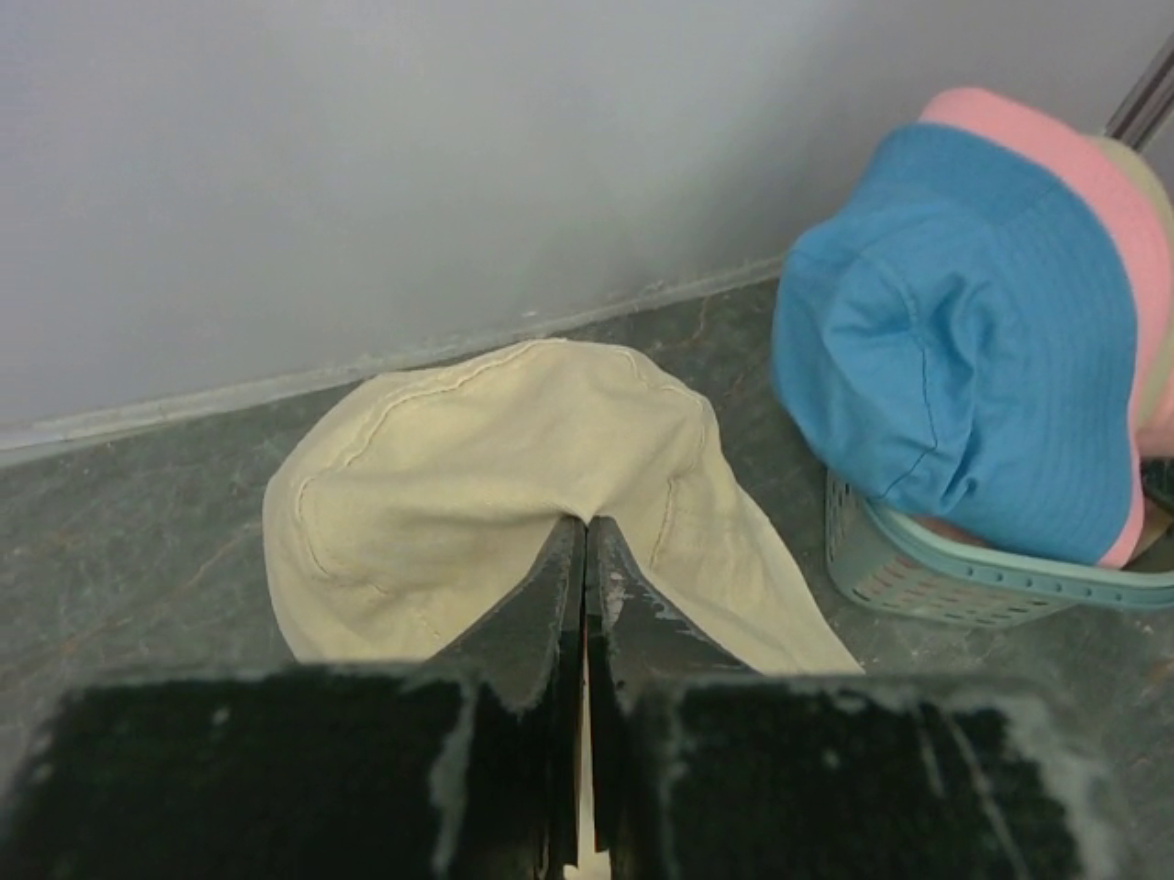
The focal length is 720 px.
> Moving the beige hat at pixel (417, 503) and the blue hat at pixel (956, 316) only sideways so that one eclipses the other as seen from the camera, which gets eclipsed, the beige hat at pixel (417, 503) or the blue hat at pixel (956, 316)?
The blue hat.
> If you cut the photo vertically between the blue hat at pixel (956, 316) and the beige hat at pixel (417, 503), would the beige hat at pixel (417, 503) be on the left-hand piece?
Yes.
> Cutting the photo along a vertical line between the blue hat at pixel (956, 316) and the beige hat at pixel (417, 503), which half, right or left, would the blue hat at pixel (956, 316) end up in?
Right.
